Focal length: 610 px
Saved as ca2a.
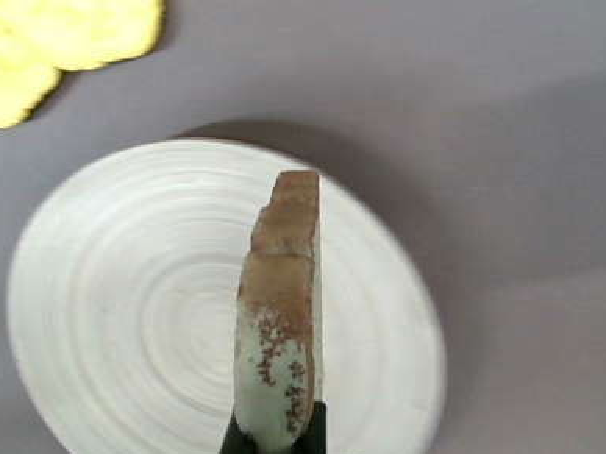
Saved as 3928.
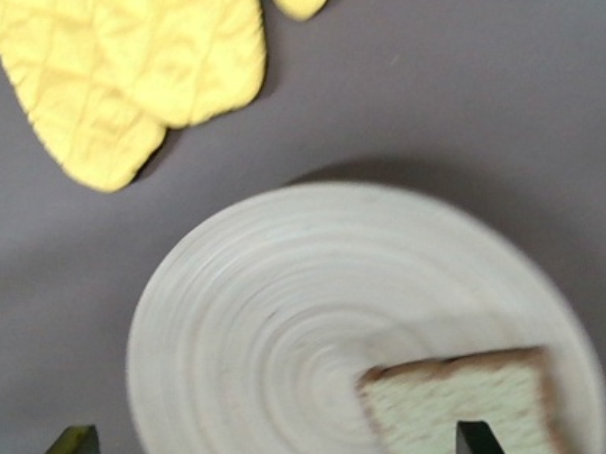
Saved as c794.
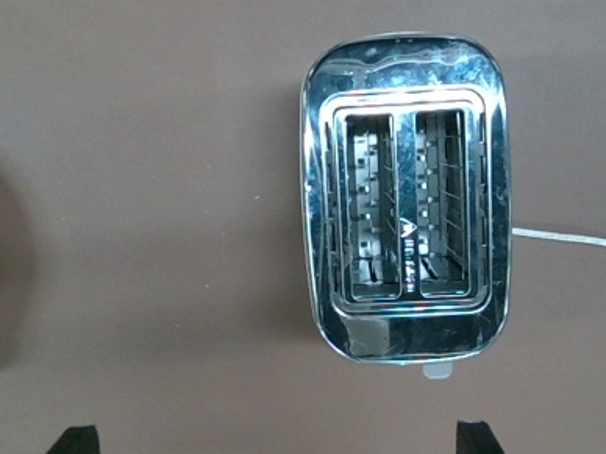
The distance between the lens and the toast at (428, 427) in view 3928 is three hundred sixty-one millimetres.
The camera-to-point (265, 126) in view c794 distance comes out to six hundred twenty-three millimetres.
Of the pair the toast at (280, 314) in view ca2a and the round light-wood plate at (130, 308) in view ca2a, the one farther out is the round light-wood plate.
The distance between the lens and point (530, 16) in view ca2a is three hundred thirty-four millimetres.
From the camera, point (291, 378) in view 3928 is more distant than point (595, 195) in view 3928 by seventy millimetres.
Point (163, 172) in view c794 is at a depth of six hundred thirty-eight millimetres.
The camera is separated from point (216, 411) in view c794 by six hundred seventy-one millimetres.
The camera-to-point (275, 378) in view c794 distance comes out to six hundred sixty millimetres.
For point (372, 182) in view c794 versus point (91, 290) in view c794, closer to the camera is point (372, 182) in view c794.
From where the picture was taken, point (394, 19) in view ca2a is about three hundred fifty millimetres away.
